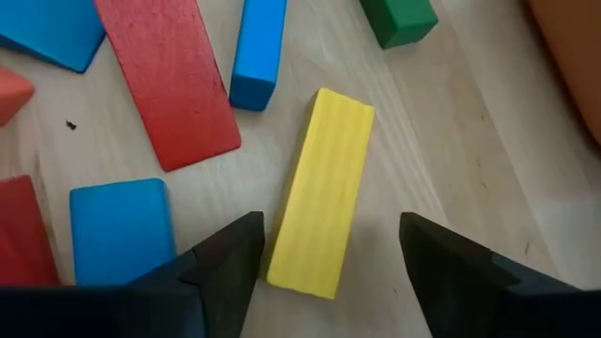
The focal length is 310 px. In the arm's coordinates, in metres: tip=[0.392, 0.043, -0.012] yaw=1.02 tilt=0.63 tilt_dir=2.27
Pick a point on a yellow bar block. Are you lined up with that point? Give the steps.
Yellow bar block: at (323, 188)
Where the gripper would land, going straight down: (332, 220)
Offset right in the image ~ -0.008 m
Offset up in the image ~ 0.009 m
Image right, in the arm's axes = (cos(yaw), sin(yaw)) = (cos(1.02), sin(1.02)) = (0.523, 0.852)
Image up, in the arm's axes = (-sin(yaw), cos(yaw)) = (-0.852, 0.523)
Move = offset right * image right + offset up * image up = -0.008 * (0.523, 0.852) + 0.009 * (-0.852, 0.523) = (-0.012, -0.002) m
Target = tip + move = (0.392, 0.043) + (-0.012, -0.002) = (0.380, 0.041) m
Distance to move = sqrt((-0.012)**2 + (-0.002)**2) = 0.012 m
Lined up (within 0.02 m)? 0.012 < 0.02, so yes
